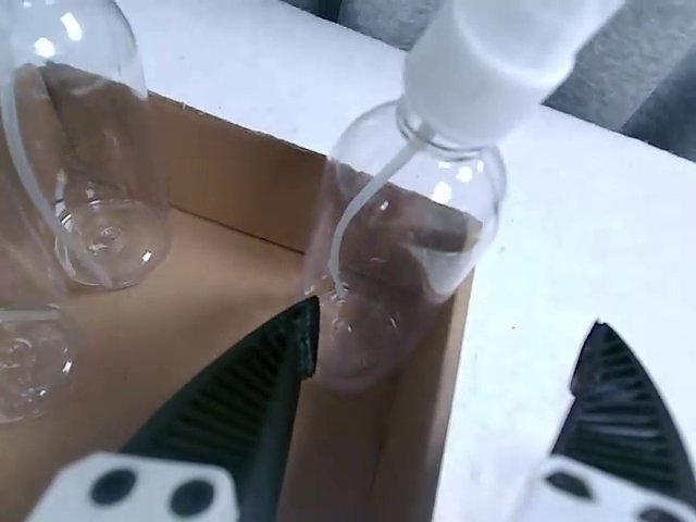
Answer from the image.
[request] What is the depth value of the cardboard box at [240, 208]?
A: 13 in B: 8 in C: 4 in D: 23 in
[reply] B: 8 in
[request] What is the depth value of the surface at [351, 53]?
A: 31 in B: 12 in C: 19 in
[reply] B: 12 in
[request] What is the depth value of the surface at [538, 158]?
A: 11 in B: 21 in
[reply] A: 11 in
[request] What is the depth value of the surface at [200, 92]?
A: 10 in B: 37 in C: 19 in
[reply] A: 10 in
